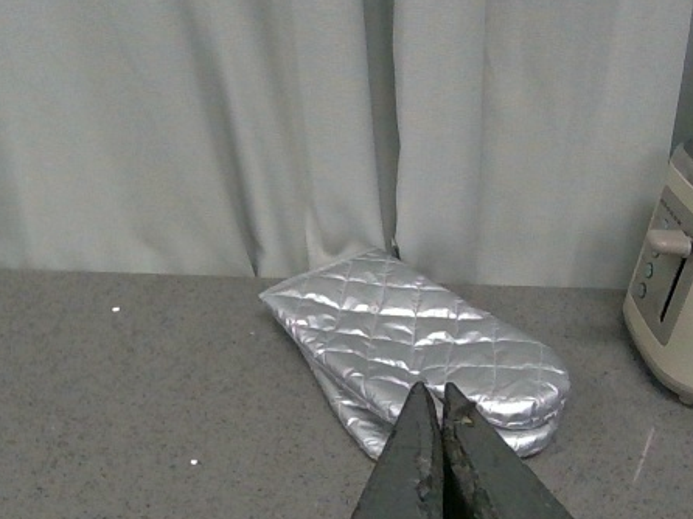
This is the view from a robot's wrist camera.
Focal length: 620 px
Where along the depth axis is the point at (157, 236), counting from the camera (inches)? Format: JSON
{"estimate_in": 26.3}
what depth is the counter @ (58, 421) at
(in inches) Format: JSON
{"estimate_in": 19.2}
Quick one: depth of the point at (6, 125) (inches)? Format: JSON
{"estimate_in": 24.0}
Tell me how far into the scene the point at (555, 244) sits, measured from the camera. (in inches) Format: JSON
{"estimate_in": 25.6}
